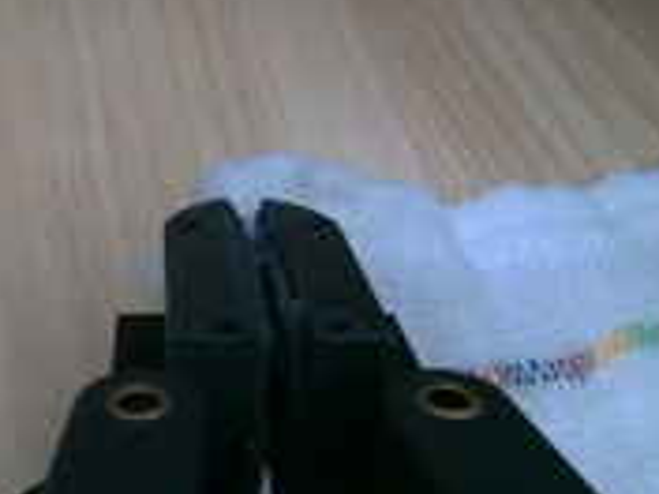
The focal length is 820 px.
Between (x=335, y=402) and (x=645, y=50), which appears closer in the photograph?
(x=335, y=402)

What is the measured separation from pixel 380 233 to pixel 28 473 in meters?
0.069

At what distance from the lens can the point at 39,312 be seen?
0.127m

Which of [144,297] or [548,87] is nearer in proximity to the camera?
[144,297]

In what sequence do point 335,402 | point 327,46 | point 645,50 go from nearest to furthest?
point 335,402
point 327,46
point 645,50

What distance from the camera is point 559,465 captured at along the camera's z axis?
0.217 ft

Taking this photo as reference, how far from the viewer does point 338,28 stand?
174 millimetres

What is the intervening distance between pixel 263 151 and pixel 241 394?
0.274 ft

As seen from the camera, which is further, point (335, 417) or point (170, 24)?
point (170, 24)

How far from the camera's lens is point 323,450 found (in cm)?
7.9

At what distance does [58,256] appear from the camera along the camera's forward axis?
0.132 metres

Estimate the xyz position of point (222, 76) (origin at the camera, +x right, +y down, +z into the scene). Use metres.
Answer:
(-0.021, -0.034, 0.159)

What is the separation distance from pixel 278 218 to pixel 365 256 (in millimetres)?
35

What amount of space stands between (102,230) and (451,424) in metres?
0.085

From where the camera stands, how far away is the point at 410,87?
0.172 metres

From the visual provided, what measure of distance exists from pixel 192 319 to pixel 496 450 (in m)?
0.030

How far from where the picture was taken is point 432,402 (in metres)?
0.074

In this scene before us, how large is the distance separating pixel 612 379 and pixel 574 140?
0.059 metres

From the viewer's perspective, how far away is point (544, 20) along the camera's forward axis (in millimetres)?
192

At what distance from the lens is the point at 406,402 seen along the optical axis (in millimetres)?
72

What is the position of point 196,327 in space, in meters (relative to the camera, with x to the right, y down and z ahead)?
(-0.013, 0.008, 0.077)

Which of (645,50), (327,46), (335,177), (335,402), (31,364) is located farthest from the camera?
(645,50)

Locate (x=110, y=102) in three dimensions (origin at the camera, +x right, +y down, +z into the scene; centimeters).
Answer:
(-4.1, -2.7, 14.9)
